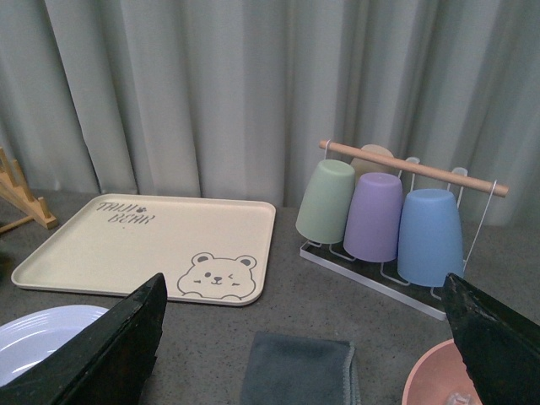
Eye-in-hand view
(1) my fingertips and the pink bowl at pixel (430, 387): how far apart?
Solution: roughly 10.9 inches
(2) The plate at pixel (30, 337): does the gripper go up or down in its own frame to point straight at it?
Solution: down
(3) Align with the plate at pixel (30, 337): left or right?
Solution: left
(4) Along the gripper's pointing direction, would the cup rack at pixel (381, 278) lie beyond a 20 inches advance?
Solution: no
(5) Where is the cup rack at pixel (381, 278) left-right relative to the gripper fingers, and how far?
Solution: right: 6.0 inches
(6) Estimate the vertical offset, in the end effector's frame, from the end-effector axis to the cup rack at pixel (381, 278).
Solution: down: 10.5 inches
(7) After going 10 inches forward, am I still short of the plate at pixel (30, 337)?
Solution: no
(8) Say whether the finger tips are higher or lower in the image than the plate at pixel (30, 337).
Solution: higher
